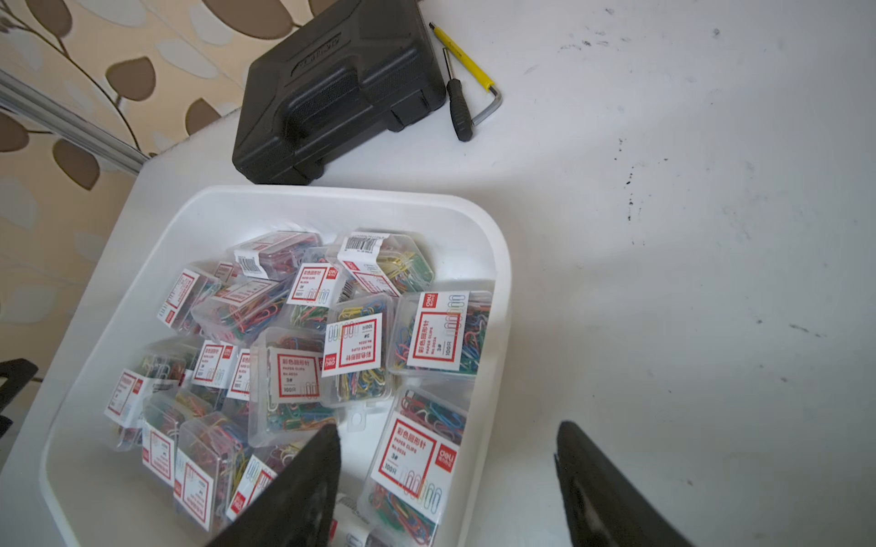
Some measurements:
Input: Quick one: fingertip distance to the black case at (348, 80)? Tell me briefly.
Output: 32.0 cm away.
